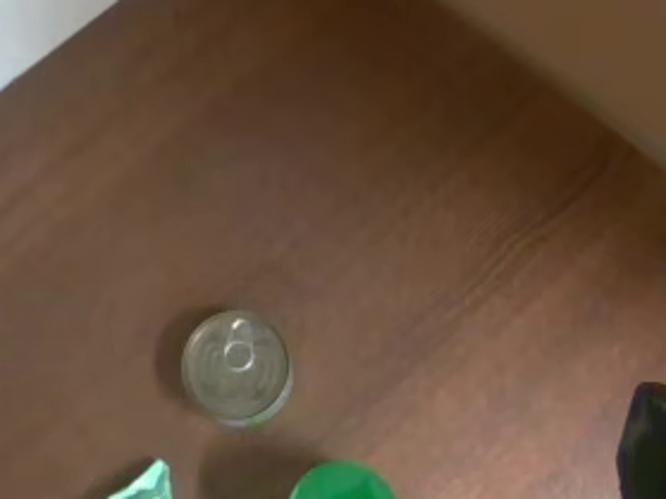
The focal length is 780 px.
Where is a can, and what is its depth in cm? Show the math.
Location: (239, 371)
Edge pixels: (197, 327), (280, 410)
Span in pixels = sqrt((280 - 197)^2 + (410 - 327)^2) = 117 px
True span ≈ 7.9 cm
Distance = focal length * true span / span in pixels = 780 * 7.9 / 117 = 52.7 cm
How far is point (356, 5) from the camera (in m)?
0.697
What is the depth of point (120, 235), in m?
0.625
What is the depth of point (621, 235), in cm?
56.7
